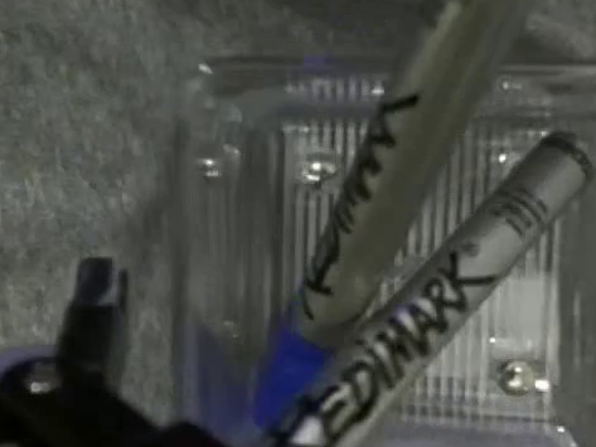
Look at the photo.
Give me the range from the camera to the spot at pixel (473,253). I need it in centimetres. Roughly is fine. I'd estimate 18 cm.
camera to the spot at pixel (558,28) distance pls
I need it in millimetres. About 265 mm from the camera.
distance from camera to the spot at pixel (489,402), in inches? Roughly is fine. That's 11 in.
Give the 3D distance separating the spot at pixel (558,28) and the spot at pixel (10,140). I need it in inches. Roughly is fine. The distance is about 6 in.
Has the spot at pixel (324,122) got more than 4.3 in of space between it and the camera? yes
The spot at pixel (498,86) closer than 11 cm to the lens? no
